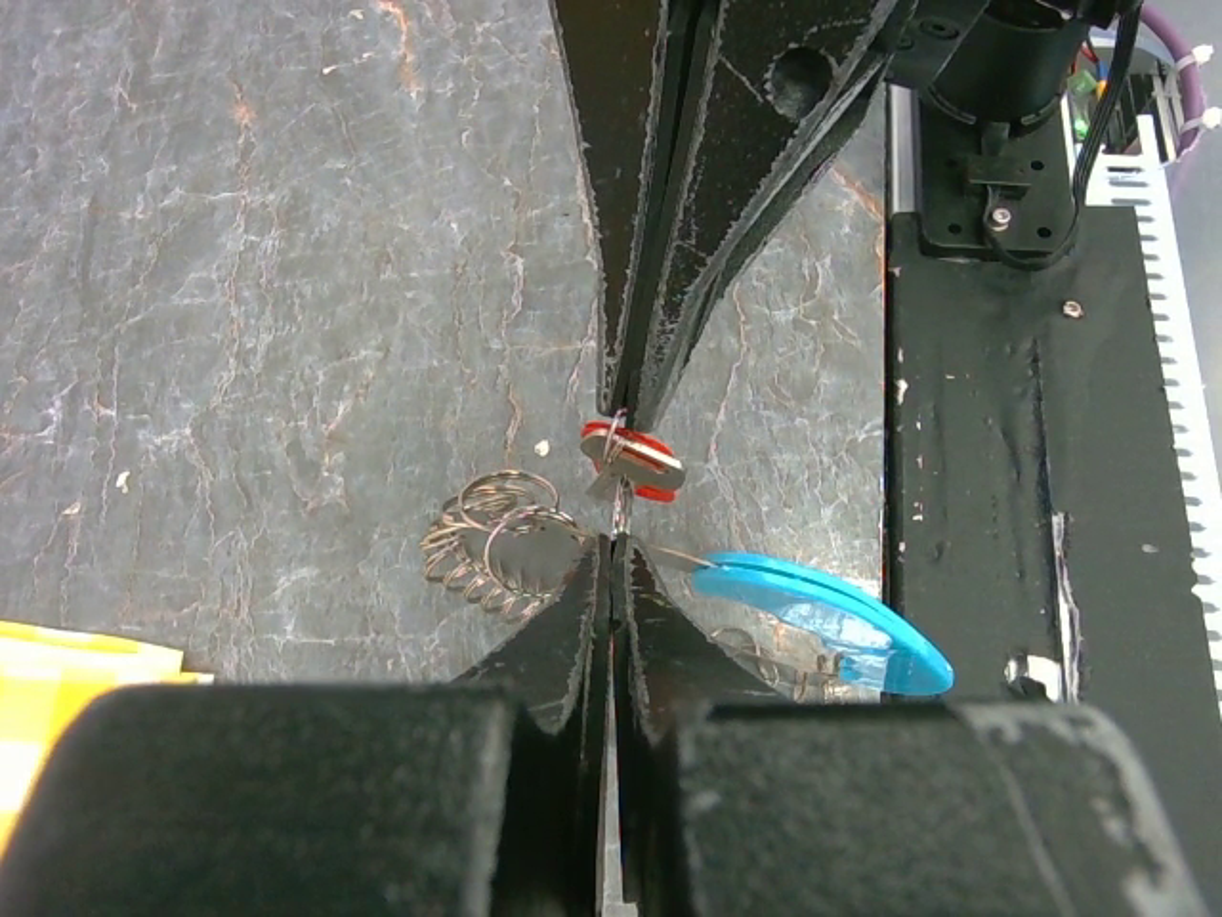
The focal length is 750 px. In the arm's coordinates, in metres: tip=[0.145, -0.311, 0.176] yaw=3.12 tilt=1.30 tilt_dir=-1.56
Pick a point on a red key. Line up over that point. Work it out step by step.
Red key: at (632, 455)
Going straight down, the gripper lands at: (668, 671)
Offset right in the picture ~ 0.006 m (measured in the arm's xy plane; from this camera angle, the point appears left of the landing spot)
Offset up in the picture ~ 0.016 m
Picture right, in the arm's axes = (cos(yaw), sin(yaw)) = (cos(3.12), sin(3.12)) = (-1.000, 0.022)
Picture up, in the arm's axes = (-sin(yaw), cos(yaw)) = (-0.022, -1.000)
Move = offset right * picture right + offset up * picture up = 0.006 * (-1.000, 0.022) + 0.016 * (-0.022, -1.000) = (-0.006, -0.016) m
Goal = tip + move = (0.145, -0.311) + (-0.006, -0.016) = (0.139, -0.327) m
Length of the move = sqrt((-0.006)**2 + (-0.016)**2) = 0.017 m
Already lined up (within 0.02 m)? 0.017 < 0.02, so yes
